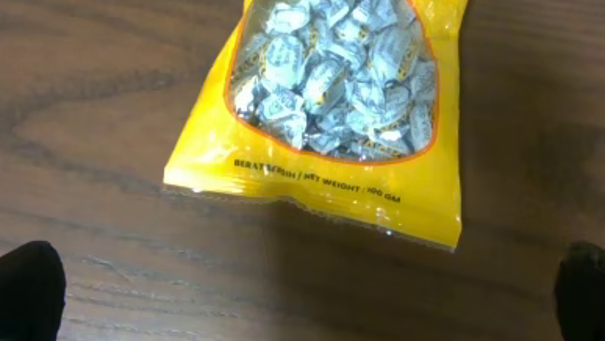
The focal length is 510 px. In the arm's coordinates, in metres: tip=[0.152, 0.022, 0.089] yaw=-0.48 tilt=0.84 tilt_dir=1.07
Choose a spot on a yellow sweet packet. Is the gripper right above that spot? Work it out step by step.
Yellow sweet packet: pixel (321, 129)
Spot straight below the gripper: (302, 300)
Offset right in the image ≈ 0.006 m
Offset up in the image ≈ 0.057 m
Image right, in the arm's axes = (cos(yaw), sin(yaw)) = (cos(-0.48), sin(-0.48)) = (0.887, -0.462)
Image up, in the arm's axes = (-sin(yaw), cos(yaw)) = (0.462, 0.887)
Move = offset right · image right + offset up · image up = 0.006 · (0.887, -0.462) + 0.057 · (0.462, 0.887) = (0.032, 0.048) m
Target = tip + move = (0.152, 0.022) + (0.032, 0.048) = (0.184, 0.070) m
Distance to move = √(0.032² + 0.048²) = 0.058 m
Lined up (within 0.02 m)? 0.058 ≥ 0.02, so no
